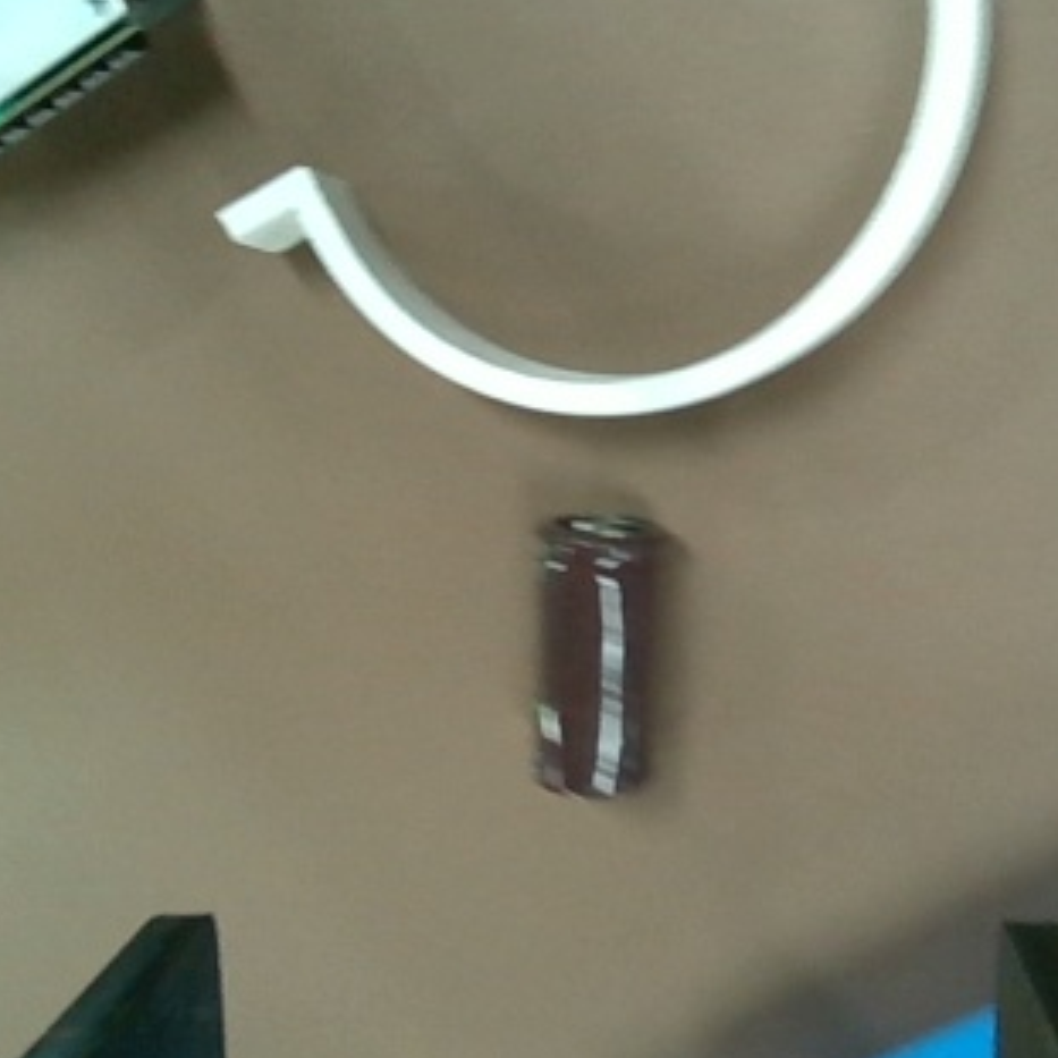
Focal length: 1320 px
Query: From the camera's view, would pushing the brown cylinder seen at (603, 654) on its right side make it slide toward the white curved clip?
Result: no
Query: Sweeping across the picture rightward, which of the white curved clip or the brown cylinder seen at (603, 654) gets touched first?
Result: the brown cylinder
Query: Tearing strips off a print of this image starting at its bottom, which of the brown cylinder seen at (603, 654) or the white curved clip is torn away first?
Result: the brown cylinder
Query: Scanning the photo from top to bottom, which of the white curved clip or the brown cylinder seen at (603, 654) would you reach first?
Result: the white curved clip
